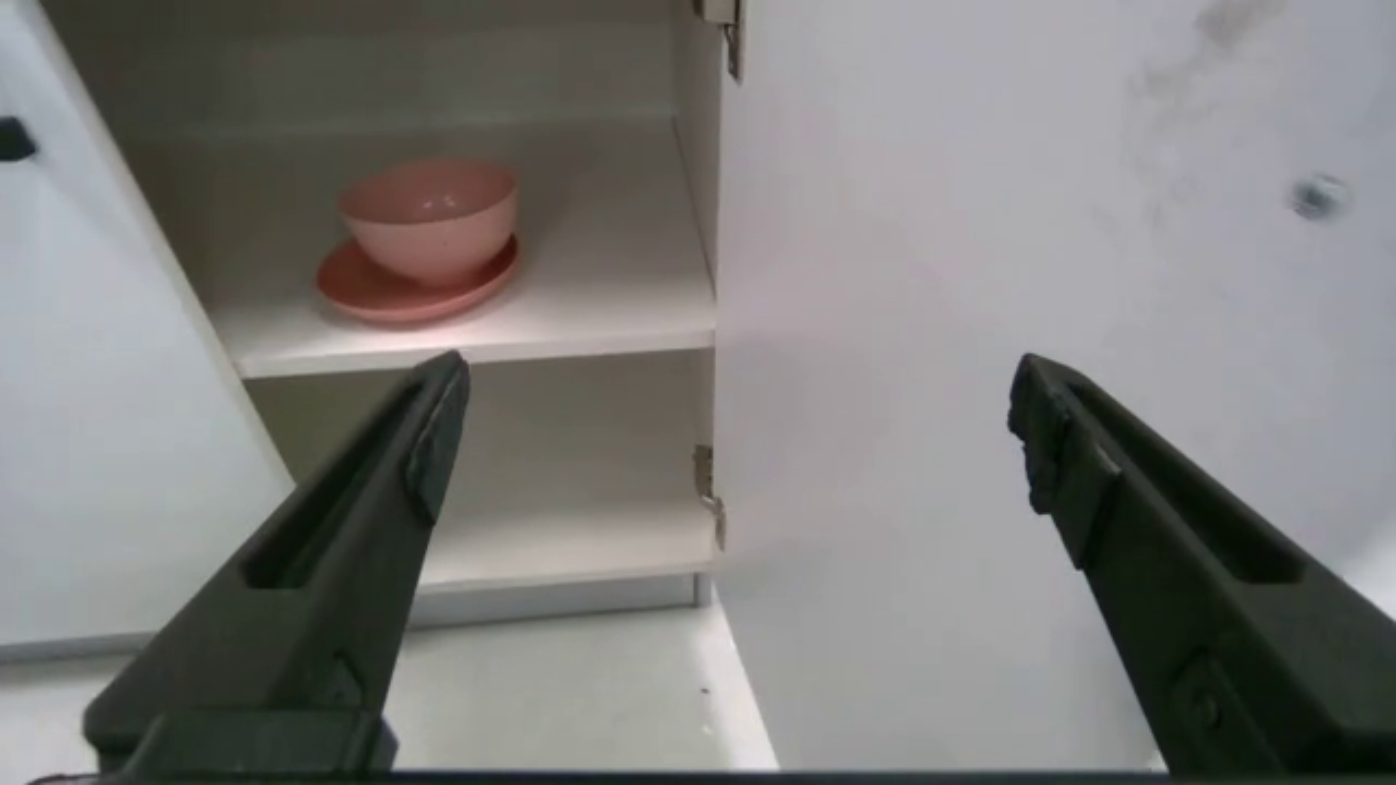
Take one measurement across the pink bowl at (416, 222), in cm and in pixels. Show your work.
Real span ≈ 11.9 cm
Edge pixels: (347, 222), (513, 222)
Apparent span = 513 - 347 = 166 px
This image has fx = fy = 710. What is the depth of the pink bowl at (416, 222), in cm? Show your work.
Distance = focal length × real span / apparent span = 710 × 11.9 / 166 = 50.9 cm
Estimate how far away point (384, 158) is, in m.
0.739
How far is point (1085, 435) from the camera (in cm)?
9.7
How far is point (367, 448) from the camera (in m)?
0.098
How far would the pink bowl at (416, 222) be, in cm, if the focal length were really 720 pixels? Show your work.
Distance = focal length × real span / apparent span = 720 × 11.9 / 166 = 51.6 cm
